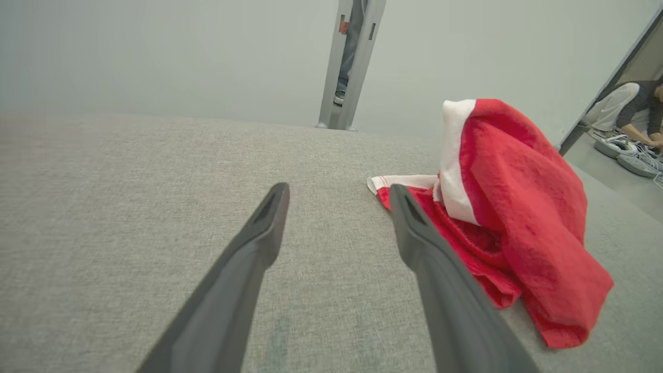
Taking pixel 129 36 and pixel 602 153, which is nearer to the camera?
pixel 129 36

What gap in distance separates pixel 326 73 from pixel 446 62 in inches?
12.79

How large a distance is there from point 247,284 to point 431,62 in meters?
0.73

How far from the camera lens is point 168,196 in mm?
206

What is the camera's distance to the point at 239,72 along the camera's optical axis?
0.56 meters

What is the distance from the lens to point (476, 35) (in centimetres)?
63.6

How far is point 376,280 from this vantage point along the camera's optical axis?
0.18 m

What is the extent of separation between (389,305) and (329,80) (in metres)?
0.56

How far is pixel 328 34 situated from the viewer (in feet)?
1.84

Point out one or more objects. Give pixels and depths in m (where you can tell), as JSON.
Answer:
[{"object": "garment", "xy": [512, 207], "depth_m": 0.176}, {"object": "seated person", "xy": [629, 111]}]

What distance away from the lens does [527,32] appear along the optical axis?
66.7 cm

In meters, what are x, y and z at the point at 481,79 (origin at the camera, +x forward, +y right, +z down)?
(0.719, 0.433, -0.288)

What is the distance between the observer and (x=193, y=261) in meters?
0.17

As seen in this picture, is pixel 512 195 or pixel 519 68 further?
pixel 519 68

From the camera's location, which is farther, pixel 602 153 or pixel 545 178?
pixel 602 153

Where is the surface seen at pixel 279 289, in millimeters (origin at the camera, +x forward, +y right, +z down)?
(164, -33, 72)

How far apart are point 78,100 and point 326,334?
700 millimetres

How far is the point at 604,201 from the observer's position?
390 millimetres
